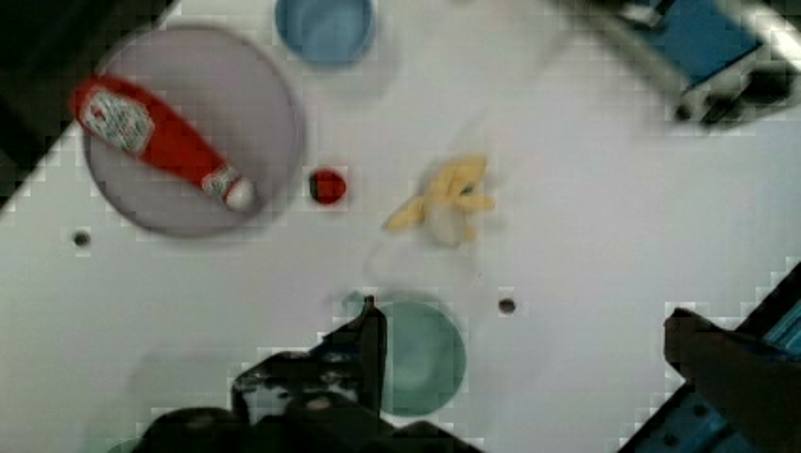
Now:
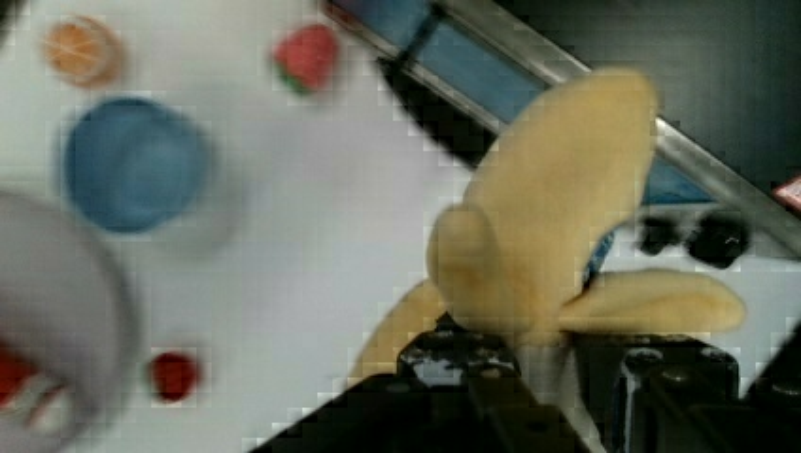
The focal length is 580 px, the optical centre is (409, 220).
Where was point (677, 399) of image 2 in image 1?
on the gripper
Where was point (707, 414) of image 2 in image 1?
on the gripper
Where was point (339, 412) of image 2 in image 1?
on the gripper
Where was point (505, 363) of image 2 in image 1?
on the gripper
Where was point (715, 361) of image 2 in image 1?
on the gripper
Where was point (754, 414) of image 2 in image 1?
on the gripper
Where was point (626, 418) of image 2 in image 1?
on the gripper
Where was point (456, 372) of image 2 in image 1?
on the gripper
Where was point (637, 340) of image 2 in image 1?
on the gripper
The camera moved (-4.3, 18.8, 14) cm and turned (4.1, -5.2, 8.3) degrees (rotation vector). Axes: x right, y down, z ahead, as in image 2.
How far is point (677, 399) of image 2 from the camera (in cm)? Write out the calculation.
In image 1: it moves with the camera, so can't triangulate
Estimated depth ≈ 10.6 cm
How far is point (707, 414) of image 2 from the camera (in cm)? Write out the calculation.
In image 1: it moves with the camera, so can't triangulate
Estimated depth ≈ 9.3 cm
